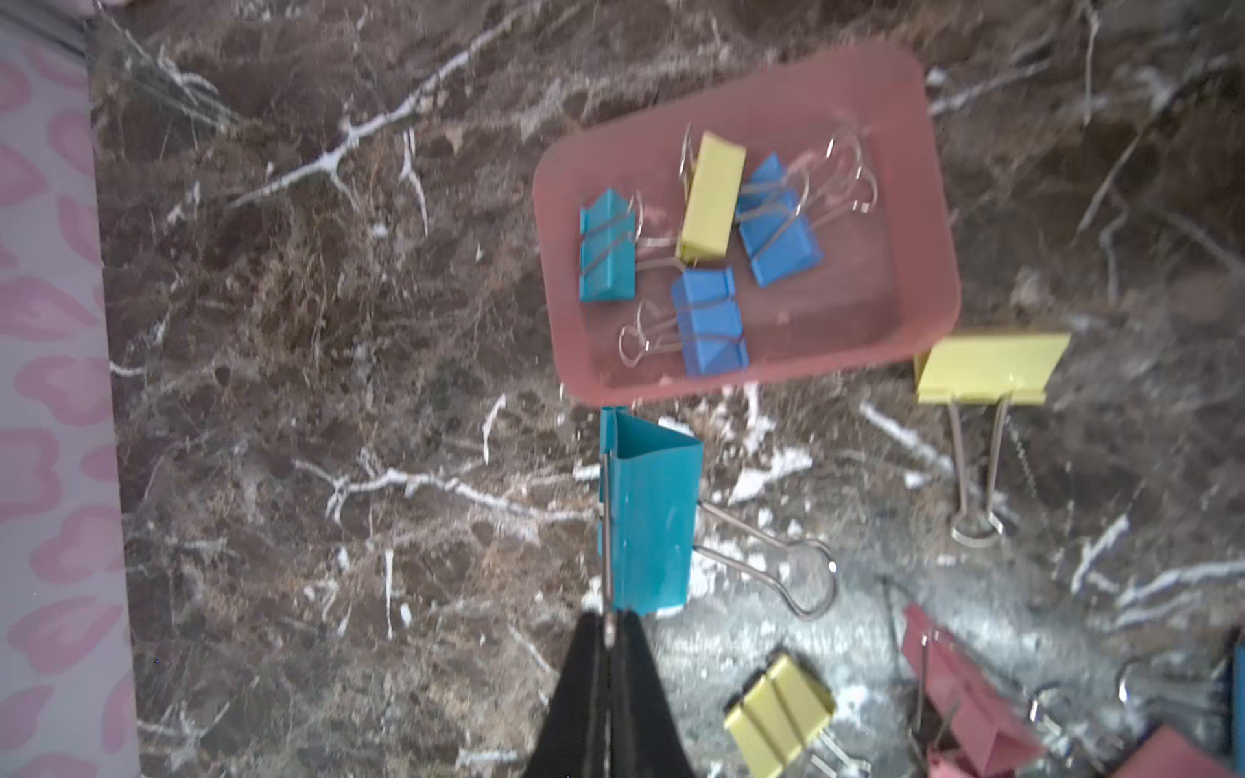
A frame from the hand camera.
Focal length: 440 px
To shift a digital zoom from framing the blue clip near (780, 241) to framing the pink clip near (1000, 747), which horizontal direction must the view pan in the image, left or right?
right
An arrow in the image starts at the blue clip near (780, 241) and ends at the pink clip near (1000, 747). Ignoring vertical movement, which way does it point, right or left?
right
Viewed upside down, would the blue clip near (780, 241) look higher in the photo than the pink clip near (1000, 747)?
no
